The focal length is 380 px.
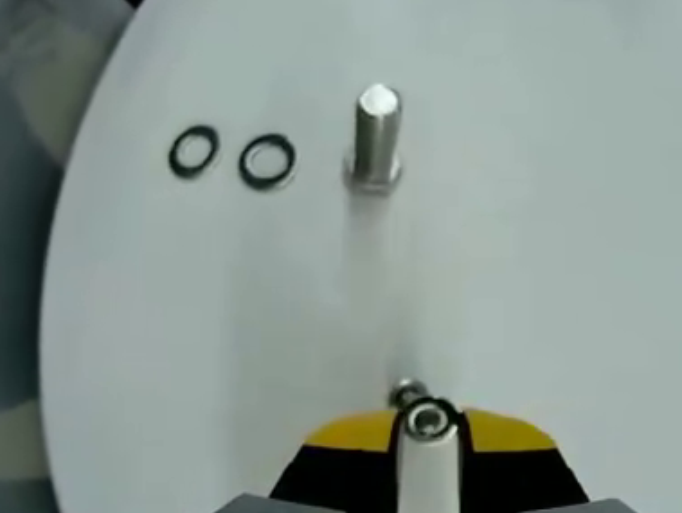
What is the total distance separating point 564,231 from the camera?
7.60 inches

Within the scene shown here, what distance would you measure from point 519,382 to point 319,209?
139mm

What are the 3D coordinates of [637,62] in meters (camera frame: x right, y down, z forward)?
(0.251, -0.174, 0.227)

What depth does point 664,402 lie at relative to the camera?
6.40 inches

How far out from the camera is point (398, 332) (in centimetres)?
18.5

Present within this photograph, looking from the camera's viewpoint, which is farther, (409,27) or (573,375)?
(409,27)

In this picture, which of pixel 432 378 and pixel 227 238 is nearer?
pixel 432 378

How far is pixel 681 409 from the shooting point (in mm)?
160

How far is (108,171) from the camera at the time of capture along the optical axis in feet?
0.708

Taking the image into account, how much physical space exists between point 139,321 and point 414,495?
0.172 meters

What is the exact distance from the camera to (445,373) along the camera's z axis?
17.8cm

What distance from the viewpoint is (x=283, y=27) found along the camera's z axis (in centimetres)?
23.7

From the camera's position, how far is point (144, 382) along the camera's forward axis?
7.22 inches

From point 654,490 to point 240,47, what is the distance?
41.1 cm

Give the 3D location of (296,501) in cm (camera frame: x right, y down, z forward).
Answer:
(-1.2, 5.1, 6.8)

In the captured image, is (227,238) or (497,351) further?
(227,238)

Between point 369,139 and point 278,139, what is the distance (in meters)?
0.074
